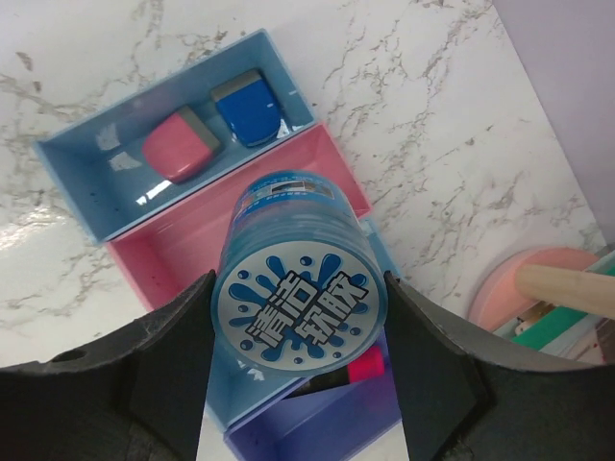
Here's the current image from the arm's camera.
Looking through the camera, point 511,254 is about 375 millimetres away.
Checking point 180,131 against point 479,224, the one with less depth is point 180,131.
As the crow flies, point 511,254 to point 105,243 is 361 millimetres.
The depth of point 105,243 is 236 millimetres.
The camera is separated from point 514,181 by 372 millimetres.
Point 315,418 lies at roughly 334 millimetres from the camera.
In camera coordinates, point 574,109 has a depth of 349 millimetres.
